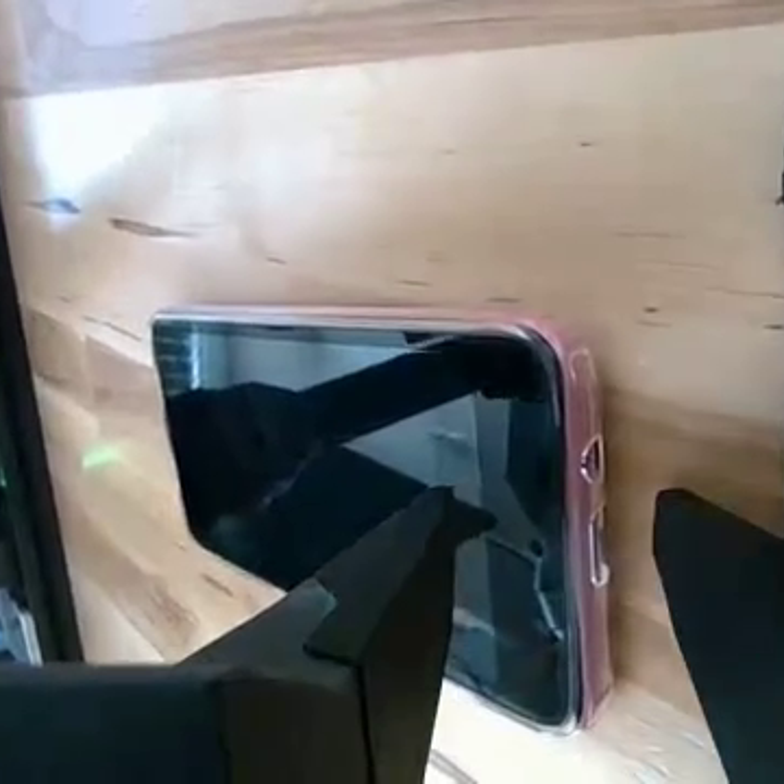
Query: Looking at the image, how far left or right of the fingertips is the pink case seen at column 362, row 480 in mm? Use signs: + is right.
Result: -39
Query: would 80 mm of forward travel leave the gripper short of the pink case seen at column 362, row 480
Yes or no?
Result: No.
